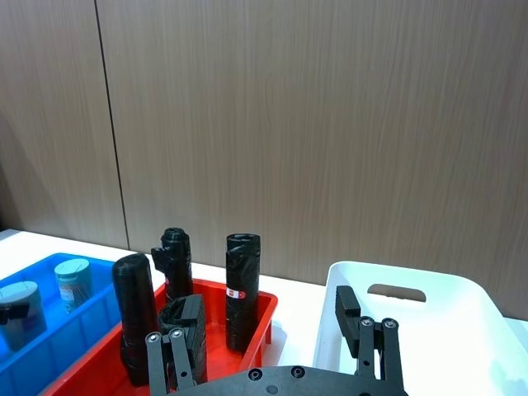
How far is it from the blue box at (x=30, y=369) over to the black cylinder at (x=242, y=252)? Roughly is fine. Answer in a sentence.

The vector from the blue box at (x=30, y=369) to the black cylinder at (x=242, y=252) has a length of 11 inches.

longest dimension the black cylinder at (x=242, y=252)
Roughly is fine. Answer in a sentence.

The longest side of the black cylinder at (x=242, y=252) is approximately 6 inches.

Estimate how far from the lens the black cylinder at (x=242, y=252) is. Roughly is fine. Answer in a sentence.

The black cylinder at (x=242, y=252) is at a depth of 16 inches.

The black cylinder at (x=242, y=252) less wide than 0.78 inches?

No

